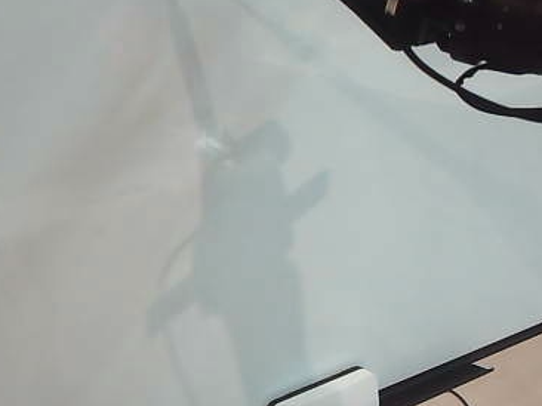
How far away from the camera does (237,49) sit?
0.591 metres

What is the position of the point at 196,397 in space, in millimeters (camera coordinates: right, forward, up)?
(-77, 682, -201)

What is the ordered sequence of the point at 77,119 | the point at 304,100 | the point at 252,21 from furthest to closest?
the point at 304,100 > the point at 252,21 > the point at 77,119

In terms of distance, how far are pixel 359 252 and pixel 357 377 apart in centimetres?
14.4

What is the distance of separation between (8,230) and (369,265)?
379mm

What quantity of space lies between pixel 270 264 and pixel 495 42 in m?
0.341

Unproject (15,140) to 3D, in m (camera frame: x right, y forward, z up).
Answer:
(-0.205, 0.527, 0.051)

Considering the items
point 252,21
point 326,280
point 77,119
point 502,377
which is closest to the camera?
point 77,119

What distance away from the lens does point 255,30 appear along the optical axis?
1.947 feet

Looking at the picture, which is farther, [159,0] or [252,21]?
[252,21]

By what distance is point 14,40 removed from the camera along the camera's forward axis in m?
0.505

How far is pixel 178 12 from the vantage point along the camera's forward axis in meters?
0.558

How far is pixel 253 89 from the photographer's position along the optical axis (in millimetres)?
610

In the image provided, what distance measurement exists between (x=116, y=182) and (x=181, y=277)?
117 millimetres

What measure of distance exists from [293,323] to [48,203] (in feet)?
0.963

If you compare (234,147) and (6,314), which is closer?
(6,314)

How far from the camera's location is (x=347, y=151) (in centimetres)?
67.7

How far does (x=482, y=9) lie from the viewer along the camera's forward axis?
397mm

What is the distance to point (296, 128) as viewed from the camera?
2.109ft

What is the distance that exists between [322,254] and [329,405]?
0.557 ft

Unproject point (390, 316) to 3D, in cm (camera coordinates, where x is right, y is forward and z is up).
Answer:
(13.3, 77.0, -12.8)

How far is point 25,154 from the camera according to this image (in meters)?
0.534

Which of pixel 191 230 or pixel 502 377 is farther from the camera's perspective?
pixel 502 377
